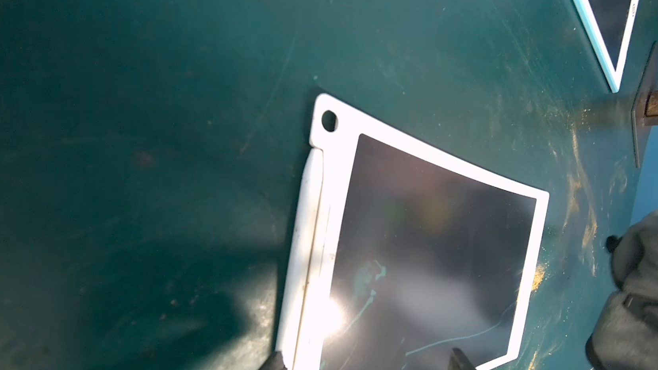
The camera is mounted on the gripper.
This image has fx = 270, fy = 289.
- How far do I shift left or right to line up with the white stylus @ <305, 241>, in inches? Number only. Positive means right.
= -1.0
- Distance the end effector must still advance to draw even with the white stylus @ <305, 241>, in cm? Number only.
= 3.1
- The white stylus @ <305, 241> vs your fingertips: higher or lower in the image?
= higher
